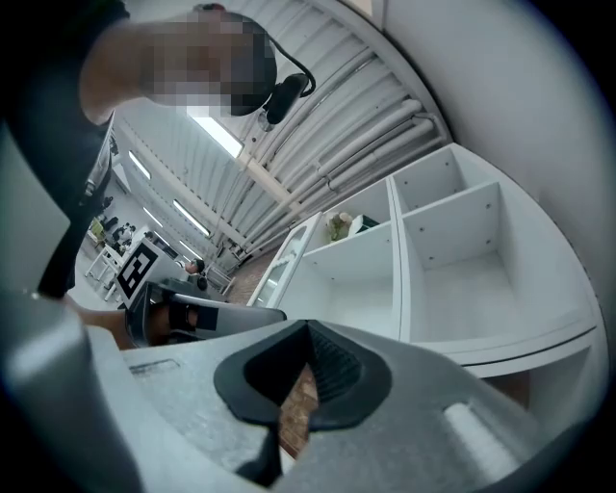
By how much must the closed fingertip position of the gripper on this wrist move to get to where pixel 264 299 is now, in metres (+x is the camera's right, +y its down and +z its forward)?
(-0.194, 0.181, 0.495)

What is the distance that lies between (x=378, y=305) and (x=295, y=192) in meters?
1.417

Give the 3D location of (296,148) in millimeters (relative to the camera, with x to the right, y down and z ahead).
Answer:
(-156, -1172, 1547)

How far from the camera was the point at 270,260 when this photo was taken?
223.0 cm

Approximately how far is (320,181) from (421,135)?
96.9 centimetres

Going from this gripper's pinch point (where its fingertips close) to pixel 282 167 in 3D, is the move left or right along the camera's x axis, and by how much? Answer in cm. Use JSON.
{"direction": "left", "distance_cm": 36.3}

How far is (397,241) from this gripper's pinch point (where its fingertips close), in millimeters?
300

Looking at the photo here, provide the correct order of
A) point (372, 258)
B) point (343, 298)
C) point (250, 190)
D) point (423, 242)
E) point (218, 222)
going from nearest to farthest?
point (423, 242) → point (372, 258) → point (343, 298) → point (250, 190) → point (218, 222)

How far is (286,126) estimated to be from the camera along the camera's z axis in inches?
54.00

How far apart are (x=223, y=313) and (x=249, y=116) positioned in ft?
7.141

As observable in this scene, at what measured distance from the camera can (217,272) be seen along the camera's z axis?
10.023 ft

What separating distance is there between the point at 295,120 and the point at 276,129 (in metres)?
0.262

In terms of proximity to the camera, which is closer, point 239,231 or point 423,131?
point 423,131

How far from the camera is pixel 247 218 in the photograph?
9.661 feet

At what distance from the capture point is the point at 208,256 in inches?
203.08

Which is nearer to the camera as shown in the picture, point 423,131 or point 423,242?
point 423,242

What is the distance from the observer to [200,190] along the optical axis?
276.2 centimetres

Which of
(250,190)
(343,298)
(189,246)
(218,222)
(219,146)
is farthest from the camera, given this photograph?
(189,246)

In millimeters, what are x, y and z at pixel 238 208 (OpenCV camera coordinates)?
(-1501, -800, 2814)

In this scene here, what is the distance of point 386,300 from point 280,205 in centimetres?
164.0

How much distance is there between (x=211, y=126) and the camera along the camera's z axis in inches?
46.17

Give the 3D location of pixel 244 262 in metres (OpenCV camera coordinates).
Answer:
(-1.826, 0.443, 3.874)

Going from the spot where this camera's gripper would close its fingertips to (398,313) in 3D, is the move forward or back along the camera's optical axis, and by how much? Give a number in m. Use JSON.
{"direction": "forward", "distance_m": 0.101}

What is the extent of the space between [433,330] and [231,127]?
8.646 feet

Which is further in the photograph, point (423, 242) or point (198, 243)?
point (198, 243)

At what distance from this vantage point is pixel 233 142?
1.289 metres

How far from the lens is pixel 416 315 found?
21.7 centimetres
